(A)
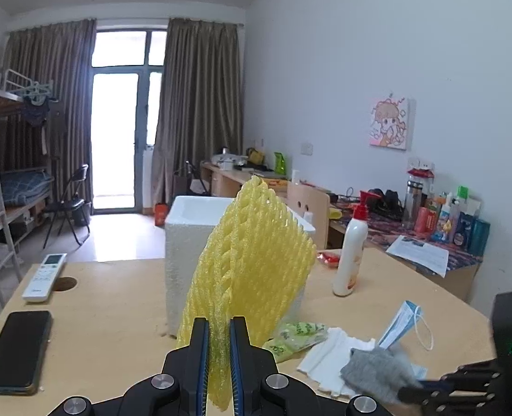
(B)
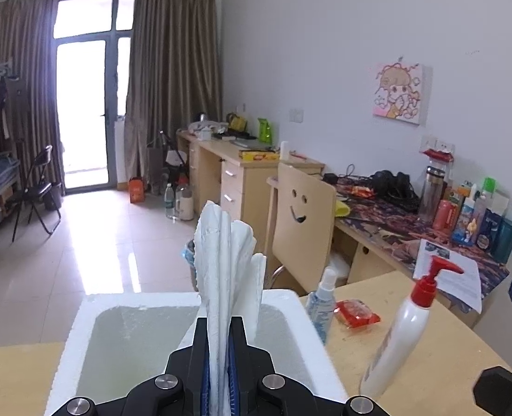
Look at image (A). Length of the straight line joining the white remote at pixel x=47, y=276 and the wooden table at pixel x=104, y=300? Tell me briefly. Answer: Best guess: 0.129 meters.
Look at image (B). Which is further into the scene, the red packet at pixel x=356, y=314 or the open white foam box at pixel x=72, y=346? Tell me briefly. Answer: The red packet is deeper.
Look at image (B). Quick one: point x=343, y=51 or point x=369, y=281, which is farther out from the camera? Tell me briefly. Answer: Point x=343, y=51 is more distant.
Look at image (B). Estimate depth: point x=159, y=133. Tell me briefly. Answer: It's roughly 2.963 meters from the lens.
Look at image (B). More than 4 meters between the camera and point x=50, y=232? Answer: no
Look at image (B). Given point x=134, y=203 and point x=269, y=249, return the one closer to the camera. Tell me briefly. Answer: Pretty sure it's point x=269, y=249.
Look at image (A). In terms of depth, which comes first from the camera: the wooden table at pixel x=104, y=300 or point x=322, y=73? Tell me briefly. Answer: It's the wooden table at pixel x=104, y=300.
